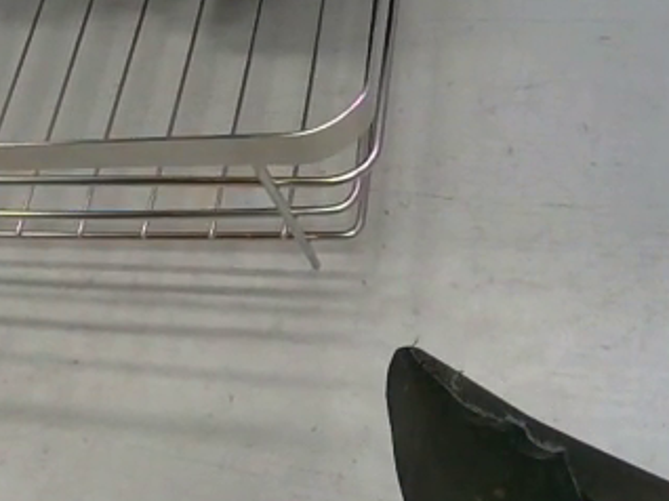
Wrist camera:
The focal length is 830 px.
Depth ordering question: the point at (156, 274) in front of the point at (604, 386) relative to the camera? No
Could you check if the point at (291, 32) is closer to the camera than 80 centimeters? Yes
How far off is the point at (308, 278) from whoever took this picture? In cm, please. Roughly is fine. 34 centimeters
Range to the point at (118, 251)? In cm, please. Roughly is fine. 36 centimeters
How far does the camera sit from the point at (167, 304)? In cm, please. Roughly is fine. 34 centimeters
